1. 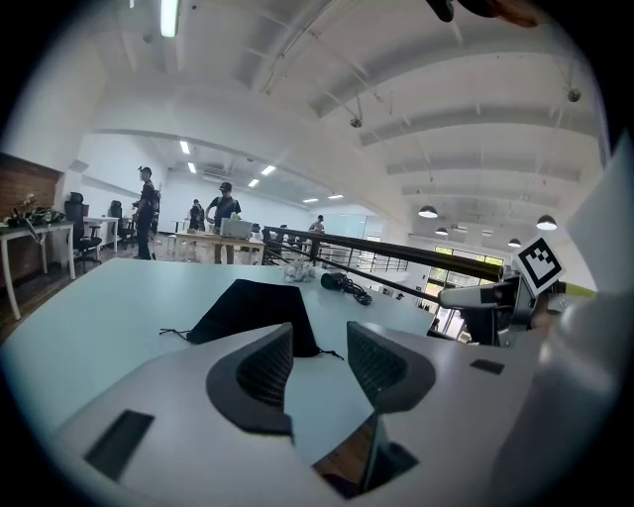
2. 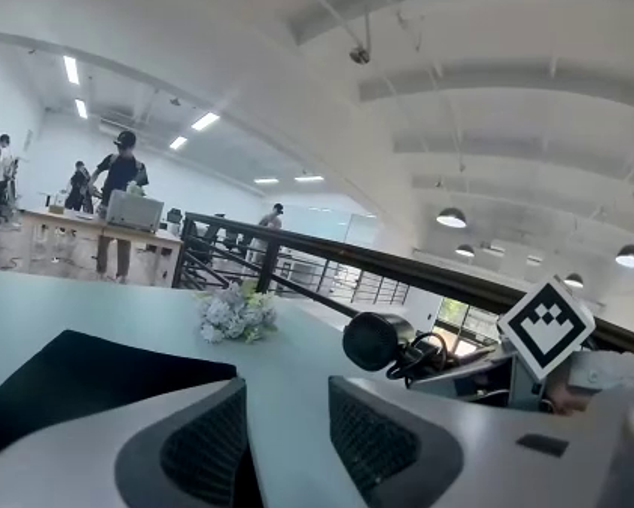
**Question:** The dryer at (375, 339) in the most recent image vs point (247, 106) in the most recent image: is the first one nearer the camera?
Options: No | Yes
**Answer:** Yes

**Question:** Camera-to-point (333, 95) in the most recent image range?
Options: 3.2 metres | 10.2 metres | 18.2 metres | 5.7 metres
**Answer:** 3.2 metres

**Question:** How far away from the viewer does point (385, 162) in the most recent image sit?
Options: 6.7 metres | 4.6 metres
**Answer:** 4.6 metres

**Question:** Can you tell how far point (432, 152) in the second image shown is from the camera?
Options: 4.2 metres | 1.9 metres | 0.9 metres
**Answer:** 4.2 metres

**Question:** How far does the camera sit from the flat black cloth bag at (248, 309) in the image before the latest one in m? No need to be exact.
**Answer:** 0.3 metres

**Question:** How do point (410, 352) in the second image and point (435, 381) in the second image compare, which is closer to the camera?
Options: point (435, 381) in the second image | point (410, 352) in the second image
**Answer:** point (435, 381) in the second image

